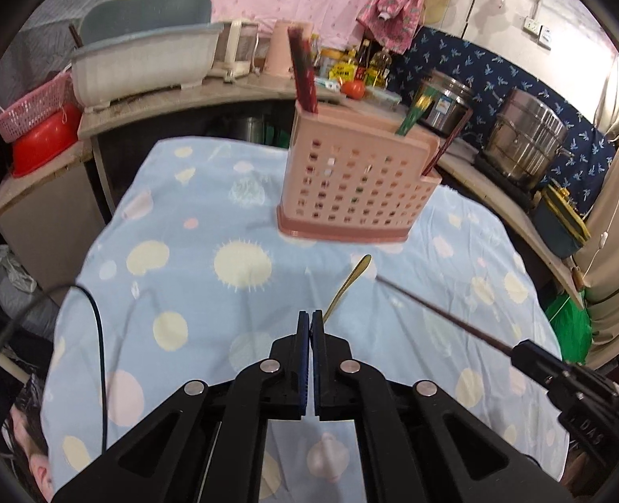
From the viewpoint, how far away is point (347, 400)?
0.065 metres

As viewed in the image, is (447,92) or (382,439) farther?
(447,92)

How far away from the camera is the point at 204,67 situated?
1.528ft

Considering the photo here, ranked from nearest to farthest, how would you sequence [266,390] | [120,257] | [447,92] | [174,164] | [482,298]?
[266,390] < [120,257] < [482,298] < [174,164] < [447,92]

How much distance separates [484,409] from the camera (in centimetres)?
18.1

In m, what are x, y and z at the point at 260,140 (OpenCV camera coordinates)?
(-0.172, -0.390, 0.790)

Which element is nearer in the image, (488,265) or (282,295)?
(282,295)

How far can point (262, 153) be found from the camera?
1.252 ft

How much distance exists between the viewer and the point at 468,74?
0.753 metres

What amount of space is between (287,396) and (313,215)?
9.03 inches

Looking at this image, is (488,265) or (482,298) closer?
(482,298)

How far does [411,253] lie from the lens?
31.8 centimetres

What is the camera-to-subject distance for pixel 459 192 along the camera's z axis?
61.1cm

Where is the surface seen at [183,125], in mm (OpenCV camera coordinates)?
(-437, -440, 693)

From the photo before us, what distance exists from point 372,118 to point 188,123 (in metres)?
0.733

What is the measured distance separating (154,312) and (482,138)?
137.1cm

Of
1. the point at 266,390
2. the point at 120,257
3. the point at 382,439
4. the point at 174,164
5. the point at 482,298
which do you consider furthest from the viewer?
the point at 174,164

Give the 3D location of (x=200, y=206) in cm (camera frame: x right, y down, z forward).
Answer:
(-14.0, -5.7, 29.0)

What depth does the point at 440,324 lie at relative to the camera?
0.252m

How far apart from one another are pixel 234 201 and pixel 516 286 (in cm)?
49.1

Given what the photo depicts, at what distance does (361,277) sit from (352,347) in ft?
0.278

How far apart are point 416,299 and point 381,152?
0.170 meters

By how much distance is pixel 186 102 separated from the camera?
1.353ft
